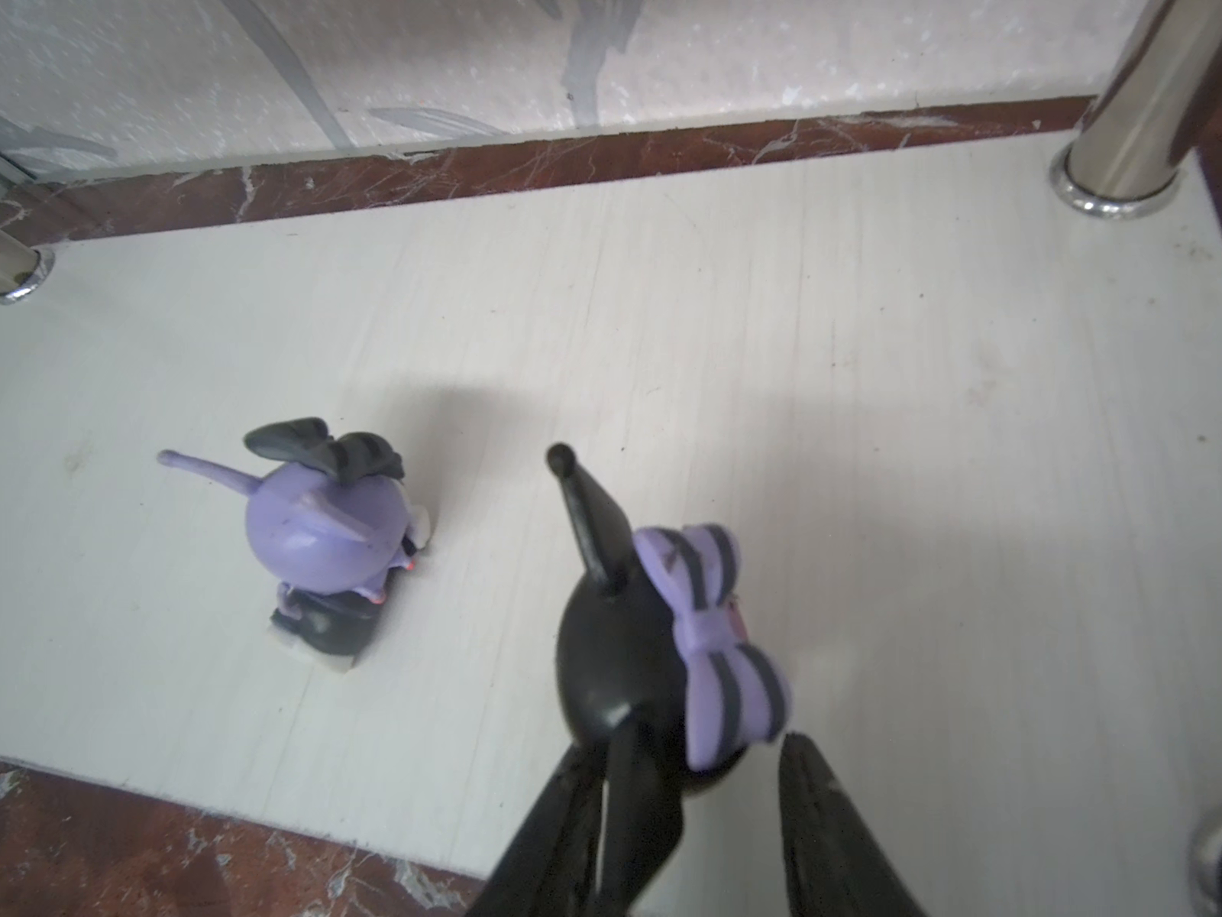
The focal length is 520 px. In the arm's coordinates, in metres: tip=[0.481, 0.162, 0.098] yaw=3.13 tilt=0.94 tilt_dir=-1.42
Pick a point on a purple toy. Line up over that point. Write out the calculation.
Purple toy: at (318, 532)
Spot straight below the gripper: (709, 754)
Offset right in the picture ≈ -0.084 m
Offset up in the picture ≈ 0.041 m
Picture right, in the arm's axes = (cos(yaw), sin(yaw)) = (cos(3.13), sin(3.13)) = (-1.000, 0.012)
Picture up, in the arm's axes = (-sin(yaw), cos(yaw)) = (-0.012, -1.000)
Move = offset right × picture right + offset up × picture up = -0.084 × (-1.000, 0.012) + 0.041 × (-0.012, -1.000) = (0.084, -0.042) m
Target = tip + move = (0.481, 0.162) + (0.084, -0.042) = (0.565, 0.120) m
Length of the move = √(0.084² + (-0.042)²) = 0.094 m
Lined up already (within 0.02 m)? 0.094 ≥ 0.02, so no
